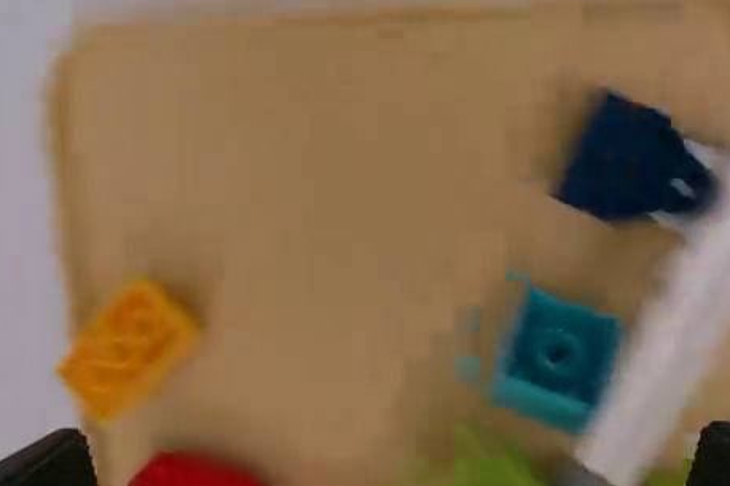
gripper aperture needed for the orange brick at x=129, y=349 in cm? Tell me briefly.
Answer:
Close to 3.8 centimeters.
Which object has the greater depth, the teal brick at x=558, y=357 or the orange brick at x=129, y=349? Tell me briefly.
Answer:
The orange brick is the more distant one.
